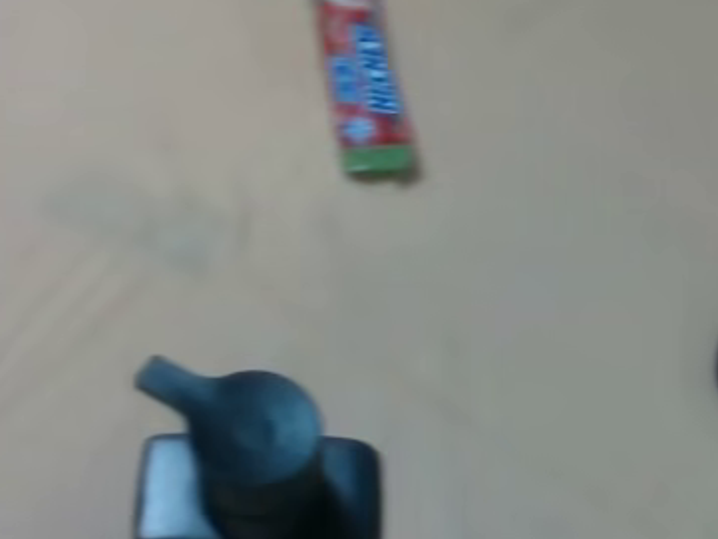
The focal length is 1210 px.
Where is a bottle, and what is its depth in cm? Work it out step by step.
Location: (257, 508)
Edge pixels: (136, 517), (380, 517)
Span in the image = 380 - 136 = 244 px
True span ≈ 6.2 cm
Depth = focal length * true span / span in the image = 1210 * 6.2 / 244 = 30.7 cm
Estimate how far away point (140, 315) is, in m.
0.458
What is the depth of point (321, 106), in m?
0.523
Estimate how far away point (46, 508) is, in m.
0.414
